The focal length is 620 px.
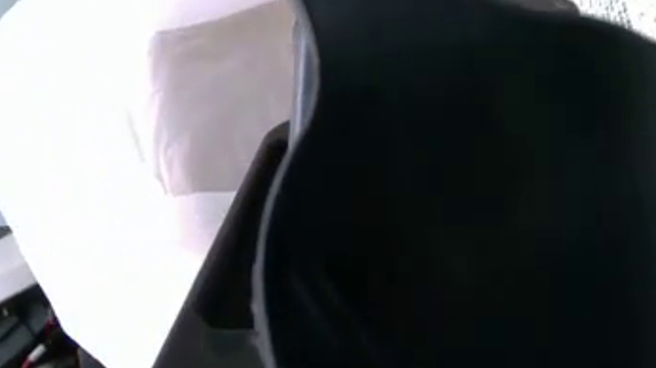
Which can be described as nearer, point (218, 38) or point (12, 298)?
point (218, 38)

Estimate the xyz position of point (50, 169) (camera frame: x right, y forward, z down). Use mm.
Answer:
(-96, 216, -5)

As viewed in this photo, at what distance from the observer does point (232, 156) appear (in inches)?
9.35

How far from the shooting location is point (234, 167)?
23.6 cm

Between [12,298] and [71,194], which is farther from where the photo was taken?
[12,298]

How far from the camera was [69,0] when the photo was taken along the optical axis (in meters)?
0.201

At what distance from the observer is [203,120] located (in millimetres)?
240

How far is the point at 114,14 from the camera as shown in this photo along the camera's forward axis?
21.5 cm

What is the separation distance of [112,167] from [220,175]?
0.039 metres

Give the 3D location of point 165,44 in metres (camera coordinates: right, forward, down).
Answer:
(-0.063, 0.239, -0.054)

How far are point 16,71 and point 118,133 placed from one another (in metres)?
0.041

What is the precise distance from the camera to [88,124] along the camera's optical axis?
0.225 metres

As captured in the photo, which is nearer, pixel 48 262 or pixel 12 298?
pixel 48 262

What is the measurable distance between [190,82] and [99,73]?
1.35 inches

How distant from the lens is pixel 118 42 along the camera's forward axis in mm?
225

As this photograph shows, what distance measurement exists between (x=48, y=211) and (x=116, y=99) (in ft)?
0.156

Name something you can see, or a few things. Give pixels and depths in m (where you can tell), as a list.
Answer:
- bag (107, 78): 0.229 m
- black barcode scanner (505, 249)

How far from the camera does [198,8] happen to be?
23.4cm
